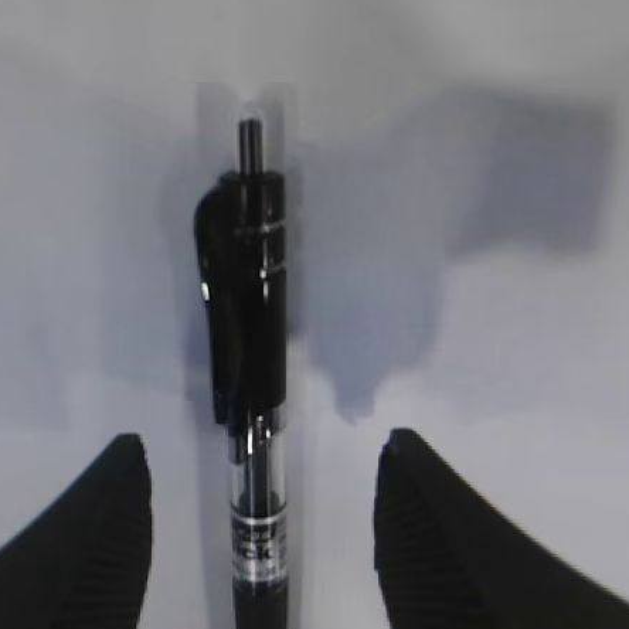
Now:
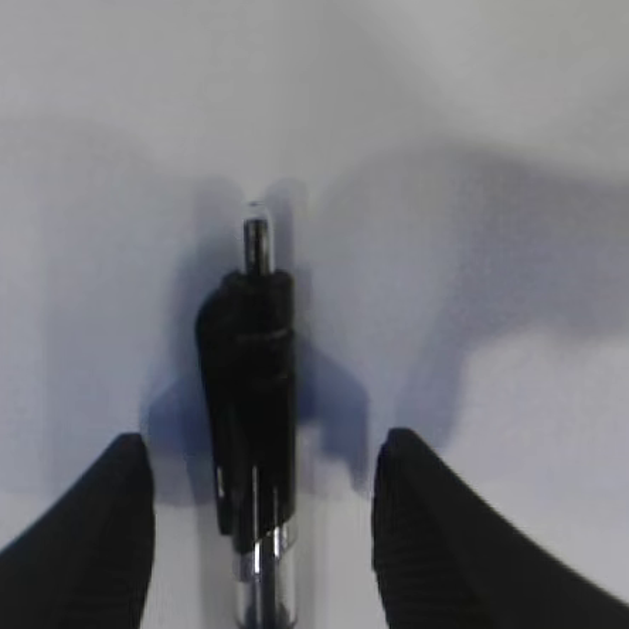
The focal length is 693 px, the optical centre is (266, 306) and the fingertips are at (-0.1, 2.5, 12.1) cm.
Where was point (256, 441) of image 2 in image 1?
[250, 330]
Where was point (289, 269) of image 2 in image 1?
[280, 168]
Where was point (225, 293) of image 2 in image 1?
[222, 190]
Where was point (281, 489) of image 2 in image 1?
[272, 376]
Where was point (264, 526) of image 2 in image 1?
[256, 410]
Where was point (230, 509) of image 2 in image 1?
[225, 401]
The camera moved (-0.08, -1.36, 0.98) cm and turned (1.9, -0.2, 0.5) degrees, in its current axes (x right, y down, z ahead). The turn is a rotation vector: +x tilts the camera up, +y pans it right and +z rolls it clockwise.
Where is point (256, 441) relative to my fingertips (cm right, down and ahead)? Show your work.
Same point in image 1: (250, 330)
Lens distortion: small
Corrected for the turn = (250, 330) rotated by (-1.9, 0.2, -0.5) degrees = (253, 353)
Parallax in y = 353 − 441 = -88 px
Pixels from centre = 353 − 306 = 47 px
Depth = (focal length × move down − pixels from centre × move ahead) / parallax = (693 × (-1.36) − 47 × 0.98) / (-88) = (-942.48 − 46.06) / (-88) = -988.54 / (-88) = 11.2 cm
Right of the camera = (x − centre x) × depth / focal length = (256 − 266) × 11.2 / 693 = -0.2 cm
Down from the camera = (y − centre y) × depth / focal length = (441 − 306) × 11.2 / 693 = 2.2 cm
Offset = (right, down, depth) − fingertips = (-0.2, 2.2, 11.2) − (-0.1, 2.5, 12.1) = (-0.1, -0.3, -0.9) cm
If I closed now, would that point be between the fingertips? yes
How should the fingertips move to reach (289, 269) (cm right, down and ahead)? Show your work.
Same point in image 1: (280, 168)
Lens distortion: small
Corrected for the turn = (280, 168) rotated by (-1.9, 0.2, -0.5) degrees = (281, 192)
Parallax in y = 192 − 269 = -77 px
Pixels from centre = 192 − 306 = -114 px
Depth = (focal length × move down − pixels from centre × move ahead) / parallax = (693 × (-1.36) − (-114) × 0.98) / (-77) = (-942.48 − (-111.72)) / (-77) = -830.76 / (-77) = 10.8 cm
Right of the camera = (x − centre x) × depth / focal length = (289 − 266) × 10.8 / 693 = 0.4 cm
Down from the camera = (y − centre y) × depth / focal length = (269 − 306) × 10.8 / 693 = -0.6 cm
Offset = (right, down, depth) − fingertips = (0.4, -0.6, 10.8) − (-0.1, 2.5, 12.1) = (0.5, -3.1, -1.3) cm
If I closed now, would that point be between the fingertips? no
